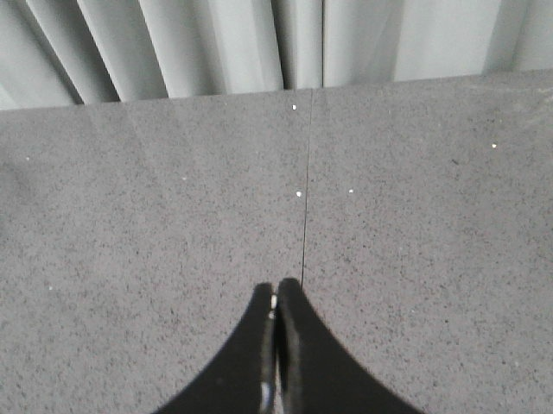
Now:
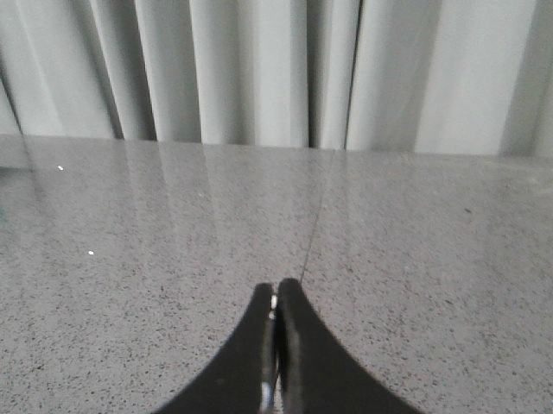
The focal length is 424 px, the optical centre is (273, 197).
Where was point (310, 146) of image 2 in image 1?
[286, 87]
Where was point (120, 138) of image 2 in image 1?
[80, 103]
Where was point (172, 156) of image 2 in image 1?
[141, 123]
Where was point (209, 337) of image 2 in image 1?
hidden
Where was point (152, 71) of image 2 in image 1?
[95, 25]
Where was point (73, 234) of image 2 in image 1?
[64, 251]
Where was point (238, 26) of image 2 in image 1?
out of view
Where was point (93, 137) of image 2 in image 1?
[50, 105]
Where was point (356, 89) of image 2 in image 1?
[328, 20]
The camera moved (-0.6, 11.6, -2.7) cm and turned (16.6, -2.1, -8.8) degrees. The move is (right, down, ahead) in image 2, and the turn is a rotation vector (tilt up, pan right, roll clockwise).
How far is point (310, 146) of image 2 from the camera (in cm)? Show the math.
In image 1: (286, 87)
Lens distortion: small
With the camera's turn undone = (286, 87) rotated by (-16.6, 2.1, 8.8) degrees = (308, 216)
Shift in y = 216 − 146 = 70 px
Pixels from centre = 216 − 197 = 19 px
Depth = (focal length × move down − pixels from centre × move ahead) / shift = (424 × 11.6 − 19 × (-2.7)) / 70 = (4918.4 − (-51.3)) / 70 = 4969.7 / 70 = 71.0 cm
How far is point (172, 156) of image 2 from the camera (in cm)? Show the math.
In image 1: (141, 123)
Lens distortion: small
With the camera's turn undone = (141, 123) rotated by (-16.6, 2.1, 8.8) degrees = (163, 229)
Shift in y = 229 − 156 = 73 px
Pixels from centre = 229 − 197 = 32 px
Depth = (focal length × move down − pixels from centre × move ahead) / shift = (424 × 11.6 − 32 × (-2.7)) / 73 = (4918.4 − (-86.4)) / 73 = 5004.8 / 73 = 68.6 cm
